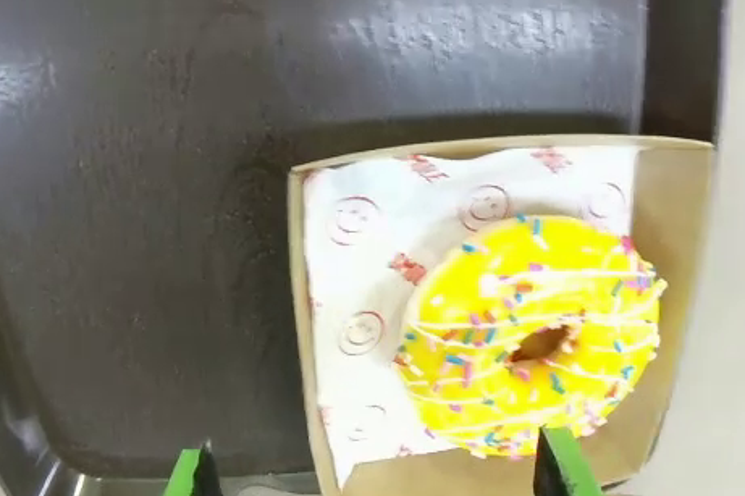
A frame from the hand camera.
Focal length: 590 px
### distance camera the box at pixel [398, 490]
Approximately 22.2cm.

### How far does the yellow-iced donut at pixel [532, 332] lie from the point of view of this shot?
18.4cm.

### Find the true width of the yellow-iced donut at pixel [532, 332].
Approximately 9.0cm.

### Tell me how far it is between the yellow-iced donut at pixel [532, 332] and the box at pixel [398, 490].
8.9cm or so.

